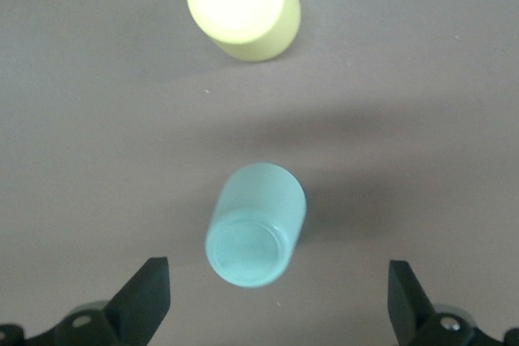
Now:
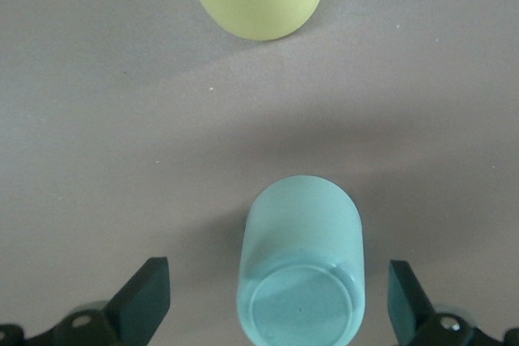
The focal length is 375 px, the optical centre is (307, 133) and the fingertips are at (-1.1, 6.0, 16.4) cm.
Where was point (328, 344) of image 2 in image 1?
[263, 276]
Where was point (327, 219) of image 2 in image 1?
[276, 195]
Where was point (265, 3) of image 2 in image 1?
[252, 46]
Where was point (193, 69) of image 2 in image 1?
[195, 75]
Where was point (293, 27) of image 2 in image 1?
[272, 55]
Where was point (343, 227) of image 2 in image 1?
[288, 203]
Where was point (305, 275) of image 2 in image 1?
[253, 229]
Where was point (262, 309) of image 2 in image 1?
[222, 247]
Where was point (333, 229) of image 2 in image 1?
[278, 203]
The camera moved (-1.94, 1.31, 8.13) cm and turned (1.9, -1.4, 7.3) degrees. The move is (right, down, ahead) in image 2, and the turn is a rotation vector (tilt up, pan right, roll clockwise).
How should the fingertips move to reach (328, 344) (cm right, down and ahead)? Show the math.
Match in image 1: (263, 276)
Lens distortion: small
Without the rotation = (263, 276) rotated by (-1.9, 1.4, -7.3) degrees = (291, 294)
Disparity in y = 294 - 344 = -50 px
Pixels from centre = 294 - 133 = 161 px
Depth = (focal length × move down - pixels from centre × move ahead) / disparity = (375 × 1.31 - 161 × 8.13) / (-50) = (491.25 - 1308.93) / (-50) = -817.68 / (-50) = 16.4 cm
Right of the camera = (x - centre x) × depth / focal length = (328 - 307) × 16.4 / 375 = 0.9 cm
Down from the camera = (y - centre y) × depth / focal length = (344 - 133) × 16.4 / 375 = 9.2 cm
Offset = (right, down, depth) - fingertips = (0.9, 9.2, 16.4) - (-1.1, 6.0, 16.4) = (2.0, 3.2, 0.0) cm
Between the fingers? no
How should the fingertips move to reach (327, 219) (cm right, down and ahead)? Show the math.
Match in image 1: (276, 195)
Lens distortion: small
Without the rotation = (276, 195) rotated by (-1.9, 1.4, -7.3) degrees = (294, 211)
Disparity in x = 294 - 327 = -33 px
Pixels from centre = 294 - 307 = -13 px
Depth = (focal length × move right - pixels from centre × move ahead) / disparity = (375 × (-1.94) - (-13) × 8.13) / (-33) = (-727.5 - (-105.69)) / (-33) = -621.81 / (-33) = 18.8 cm
Right of the camera = (x - centre x) × depth / focal length = (327 - 307) × 18.8 / 375 = 1.0 cm
Down from the camera = (y - centre y) × depth / focal length = (219 - 133) × 18.8 / 375 = 4.3 cm
Offset = (right, down, depth) - fingertips = (1.0, 4.3, 18.8) - (-1.1, 6.0, 16.4) = (2.1, -1.7, 2.4) cm
Between the fingers? no
